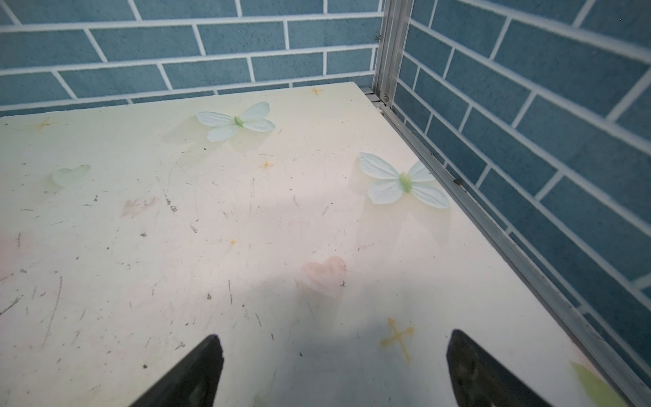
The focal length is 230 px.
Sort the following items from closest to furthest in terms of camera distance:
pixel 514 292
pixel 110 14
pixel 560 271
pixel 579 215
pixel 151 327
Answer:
pixel 151 327, pixel 514 292, pixel 579 215, pixel 560 271, pixel 110 14

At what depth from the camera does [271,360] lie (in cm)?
15.2

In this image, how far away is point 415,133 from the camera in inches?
16.43

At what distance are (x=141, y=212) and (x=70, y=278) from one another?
0.069 metres

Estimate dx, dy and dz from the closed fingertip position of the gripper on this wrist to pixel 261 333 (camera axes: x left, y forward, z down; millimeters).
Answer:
(48, 67, 30)

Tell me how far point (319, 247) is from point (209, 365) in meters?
0.131

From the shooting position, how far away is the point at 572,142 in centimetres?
20.6

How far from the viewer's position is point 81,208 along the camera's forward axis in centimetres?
22.7

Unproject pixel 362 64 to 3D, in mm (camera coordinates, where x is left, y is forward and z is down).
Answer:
(-63, 428, -256)

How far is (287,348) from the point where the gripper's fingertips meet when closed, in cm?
7.7

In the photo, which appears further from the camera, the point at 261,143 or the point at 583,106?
the point at 261,143

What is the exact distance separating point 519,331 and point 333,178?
0.674ft

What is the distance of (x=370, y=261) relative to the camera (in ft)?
0.657

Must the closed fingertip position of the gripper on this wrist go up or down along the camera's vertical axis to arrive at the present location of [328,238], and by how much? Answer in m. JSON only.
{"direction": "up", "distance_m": 0.027}

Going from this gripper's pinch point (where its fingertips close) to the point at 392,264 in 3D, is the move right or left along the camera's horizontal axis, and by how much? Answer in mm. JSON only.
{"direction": "right", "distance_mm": 54}

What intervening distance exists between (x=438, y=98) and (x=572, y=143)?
18.4 cm

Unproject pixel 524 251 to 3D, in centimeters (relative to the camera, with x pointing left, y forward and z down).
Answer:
(-22.8, 26.7, 4.3)

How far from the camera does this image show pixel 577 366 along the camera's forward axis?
155mm

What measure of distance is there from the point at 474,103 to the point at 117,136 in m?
0.470

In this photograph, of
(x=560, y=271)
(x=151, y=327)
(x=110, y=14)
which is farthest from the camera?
(x=110, y=14)

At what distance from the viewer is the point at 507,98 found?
0.830 feet

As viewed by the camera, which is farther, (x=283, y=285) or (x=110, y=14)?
(x=110, y=14)

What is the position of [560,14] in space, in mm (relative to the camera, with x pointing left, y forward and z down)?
(-199, 197, -158)

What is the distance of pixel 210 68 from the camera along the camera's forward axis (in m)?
0.365

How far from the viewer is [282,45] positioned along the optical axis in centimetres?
37.2

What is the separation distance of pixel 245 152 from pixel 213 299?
179 mm

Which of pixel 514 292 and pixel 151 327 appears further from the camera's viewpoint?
pixel 514 292
